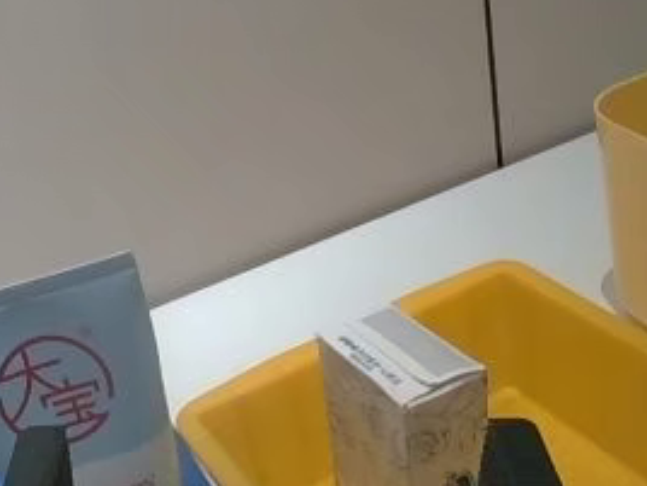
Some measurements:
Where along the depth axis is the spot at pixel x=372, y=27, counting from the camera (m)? In this image, the depth of the spot at pixel x=372, y=27 is roughly 0.630 metres.
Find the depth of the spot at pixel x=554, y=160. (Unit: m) Measured from the camera, the spot at pixel x=554, y=160 is 0.715 metres away.
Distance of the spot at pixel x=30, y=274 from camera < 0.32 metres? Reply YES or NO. NO
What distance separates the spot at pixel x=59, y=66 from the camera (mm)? From the lens, the spot at pixel x=59, y=66 is about 537 millimetres away.
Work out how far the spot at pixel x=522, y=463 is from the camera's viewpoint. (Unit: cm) The z-distance from the camera to the spot at pixel x=522, y=463 is 16.8 centimetres.
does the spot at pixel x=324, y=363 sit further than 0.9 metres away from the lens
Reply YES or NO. NO
